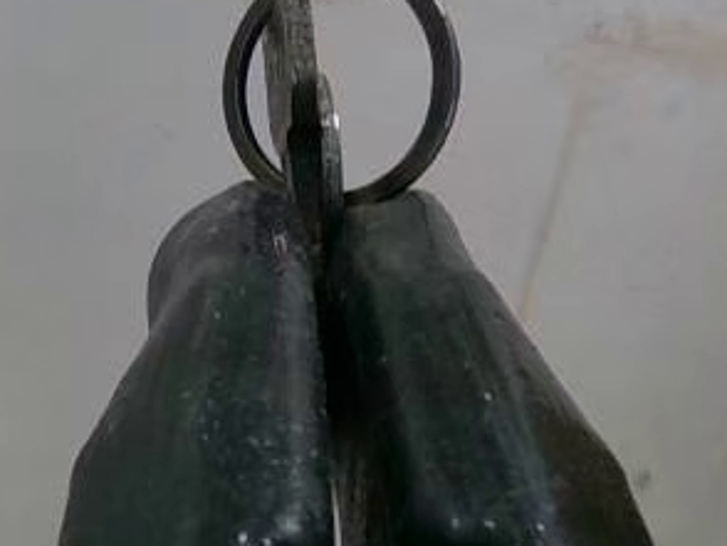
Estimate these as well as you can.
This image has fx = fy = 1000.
Of point column 411, row 423 and point column 312, row 85, the one sitting further away is point column 312, row 85.
Point column 639, row 159 and point column 312, row 85 sit about sixty-seven centimetres from each other.
Point column 641, row 201 has a depth from the camera of seventy-four centimetres.
